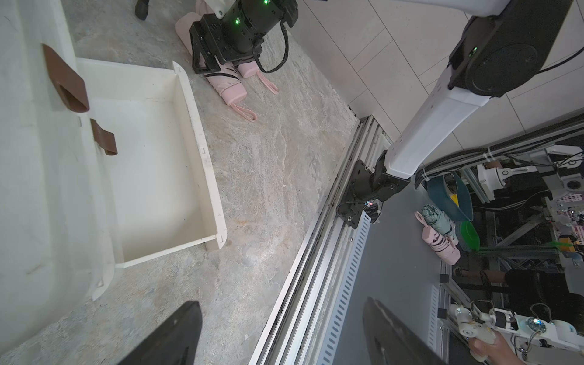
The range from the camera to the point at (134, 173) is 30.4 cm.
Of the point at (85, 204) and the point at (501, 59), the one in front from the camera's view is the point at (85, 204).
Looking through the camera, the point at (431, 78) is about 57.1 cm away.
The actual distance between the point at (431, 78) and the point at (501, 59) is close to 41.0 cm.
